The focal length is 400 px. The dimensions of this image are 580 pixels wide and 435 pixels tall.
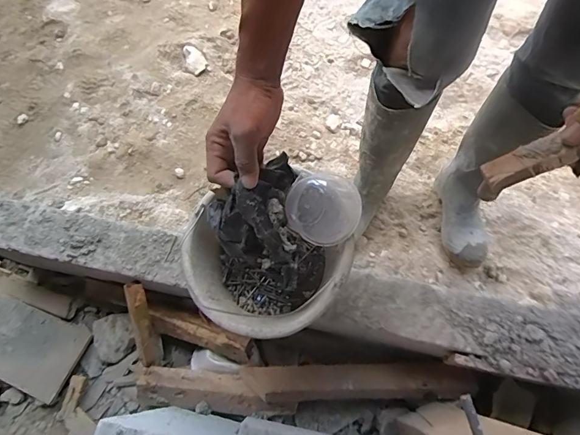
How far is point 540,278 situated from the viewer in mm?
954

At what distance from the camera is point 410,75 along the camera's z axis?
669 mm

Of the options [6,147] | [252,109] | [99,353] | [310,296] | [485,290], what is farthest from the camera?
[6,147]

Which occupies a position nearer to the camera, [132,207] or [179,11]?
[132,207]

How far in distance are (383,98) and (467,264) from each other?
0.466m

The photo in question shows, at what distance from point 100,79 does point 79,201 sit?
41.8cm

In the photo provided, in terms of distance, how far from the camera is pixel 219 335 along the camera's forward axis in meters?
0.777

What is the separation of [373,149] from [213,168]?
0.434 metres

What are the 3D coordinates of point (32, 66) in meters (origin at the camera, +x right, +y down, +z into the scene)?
(-0.807, -0.473, 1.213)

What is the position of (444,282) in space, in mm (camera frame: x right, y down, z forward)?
(358, 150, 955)

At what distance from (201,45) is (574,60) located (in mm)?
1002

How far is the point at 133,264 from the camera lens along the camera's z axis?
723mm

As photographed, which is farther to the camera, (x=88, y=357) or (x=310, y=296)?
(x=88, y=357)

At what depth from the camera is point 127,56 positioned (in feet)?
4.043

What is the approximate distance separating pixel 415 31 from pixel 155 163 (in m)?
0.755

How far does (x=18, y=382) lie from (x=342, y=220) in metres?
0.772

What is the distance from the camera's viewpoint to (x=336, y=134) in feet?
3.791

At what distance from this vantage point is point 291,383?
29.71 inches

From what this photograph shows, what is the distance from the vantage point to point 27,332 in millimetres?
871

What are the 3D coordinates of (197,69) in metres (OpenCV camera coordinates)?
(-0.285, -0.454, 1.217)

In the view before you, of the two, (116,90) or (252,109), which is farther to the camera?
(116,90)

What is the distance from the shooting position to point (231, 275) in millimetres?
668

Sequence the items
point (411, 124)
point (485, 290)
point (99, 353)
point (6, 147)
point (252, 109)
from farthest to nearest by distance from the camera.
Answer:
point (6, 147) → point (485, 290) → point (99, 353) → point (411, 124) → point (252, 109)
